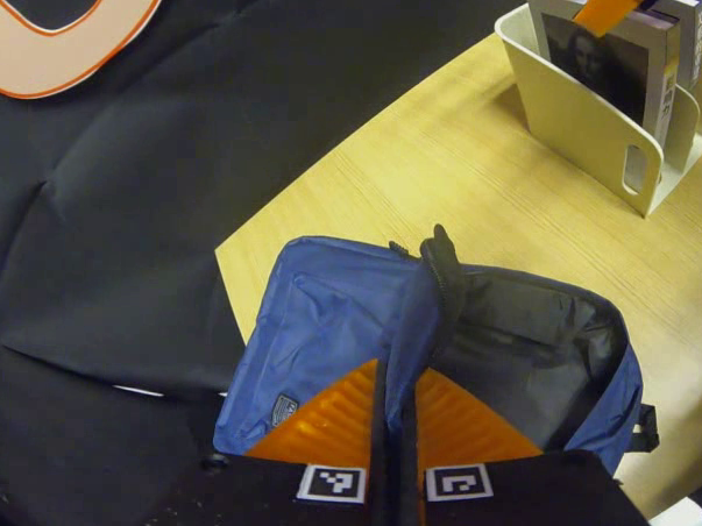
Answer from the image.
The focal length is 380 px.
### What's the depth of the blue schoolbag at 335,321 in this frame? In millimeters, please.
355 millimeters

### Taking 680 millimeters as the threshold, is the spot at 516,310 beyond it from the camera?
Nope

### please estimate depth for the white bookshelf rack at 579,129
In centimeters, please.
31.9 centimeters

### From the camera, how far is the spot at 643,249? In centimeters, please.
31.3 centimeters

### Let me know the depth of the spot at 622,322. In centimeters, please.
27.1 centimeters

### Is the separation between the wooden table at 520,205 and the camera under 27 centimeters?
Nope

